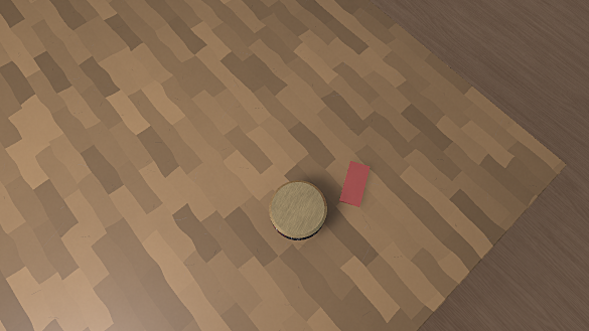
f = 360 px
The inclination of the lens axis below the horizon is 71 deg.
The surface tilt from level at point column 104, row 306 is 0 deg.
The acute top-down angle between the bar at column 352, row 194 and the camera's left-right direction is 72 deg.
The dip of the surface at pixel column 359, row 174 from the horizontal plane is 0 deg.
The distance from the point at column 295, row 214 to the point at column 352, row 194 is 4.0 in.
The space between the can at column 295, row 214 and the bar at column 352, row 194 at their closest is 0.9 in.
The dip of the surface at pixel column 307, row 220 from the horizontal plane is 0 deg.
